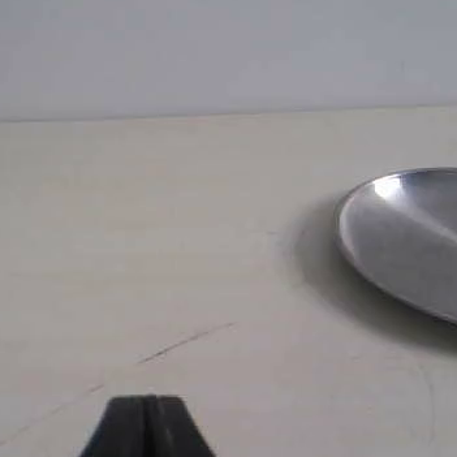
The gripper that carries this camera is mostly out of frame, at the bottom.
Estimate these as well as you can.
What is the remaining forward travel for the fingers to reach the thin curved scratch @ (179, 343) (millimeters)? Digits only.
246
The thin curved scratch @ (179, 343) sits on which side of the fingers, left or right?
right
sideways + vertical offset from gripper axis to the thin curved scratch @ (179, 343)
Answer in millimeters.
20 right; 104 down
